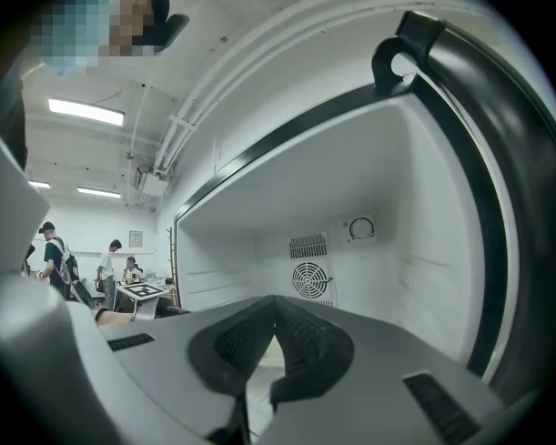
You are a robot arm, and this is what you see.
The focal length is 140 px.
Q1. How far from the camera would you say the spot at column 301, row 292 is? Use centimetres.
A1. 28.1 cm

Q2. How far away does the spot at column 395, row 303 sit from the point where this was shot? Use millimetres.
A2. 176 mm

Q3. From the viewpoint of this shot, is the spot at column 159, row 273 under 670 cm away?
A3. yes

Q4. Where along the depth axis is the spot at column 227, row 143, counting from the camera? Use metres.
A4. 1.481 m

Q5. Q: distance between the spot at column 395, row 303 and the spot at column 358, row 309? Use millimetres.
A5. 71 mm

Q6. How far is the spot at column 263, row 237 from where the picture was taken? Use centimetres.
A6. 37.3 cm

